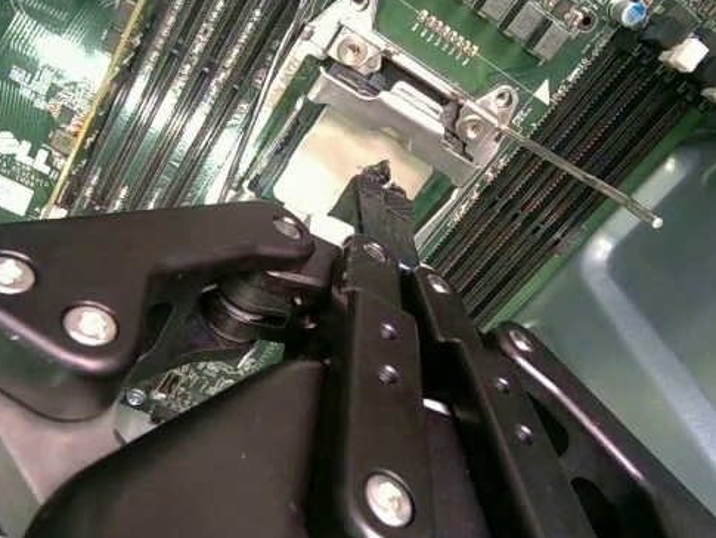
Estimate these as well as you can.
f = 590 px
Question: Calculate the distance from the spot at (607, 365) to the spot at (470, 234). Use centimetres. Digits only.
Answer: 6.2

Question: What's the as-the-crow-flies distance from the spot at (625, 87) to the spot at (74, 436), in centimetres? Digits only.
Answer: 18.3

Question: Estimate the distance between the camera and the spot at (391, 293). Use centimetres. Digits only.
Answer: 11.6

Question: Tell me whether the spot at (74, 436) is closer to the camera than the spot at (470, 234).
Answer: Yes.

